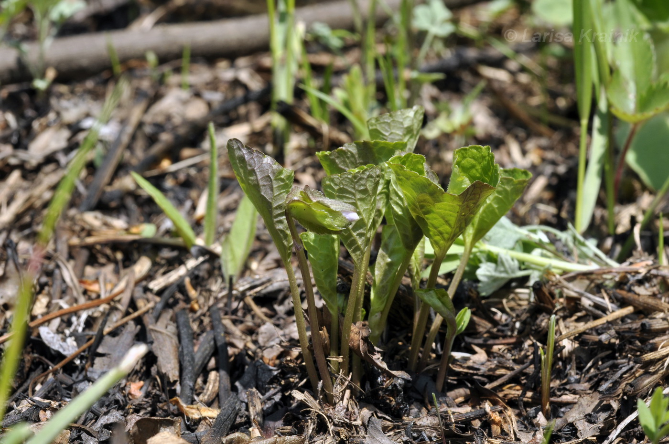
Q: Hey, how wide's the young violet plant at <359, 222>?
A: 0.067 metres
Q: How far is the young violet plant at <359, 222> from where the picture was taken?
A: 0.194 metres
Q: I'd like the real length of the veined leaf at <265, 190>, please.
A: 0.033 metres
